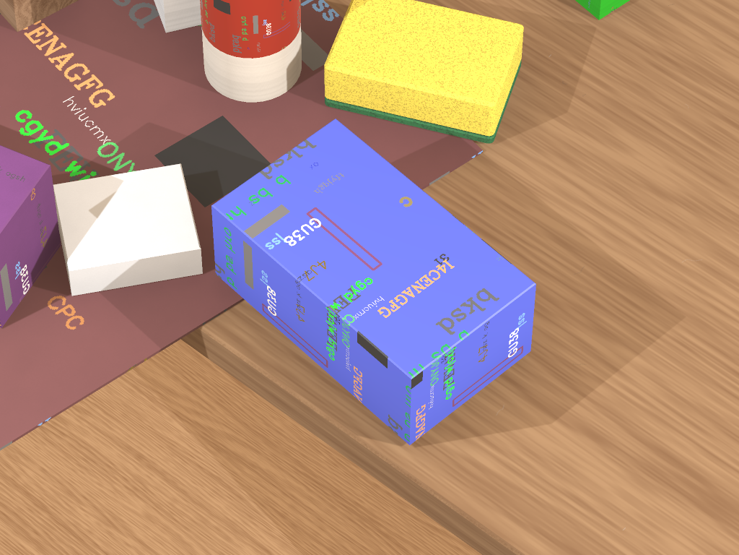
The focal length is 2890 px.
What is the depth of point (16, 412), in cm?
162.1
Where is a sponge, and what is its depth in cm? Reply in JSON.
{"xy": [424, 66], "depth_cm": 173.0}
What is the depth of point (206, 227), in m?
1.702
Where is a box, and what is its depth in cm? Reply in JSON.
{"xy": [127, 229], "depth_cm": 166.9}
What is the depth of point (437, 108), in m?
1.729
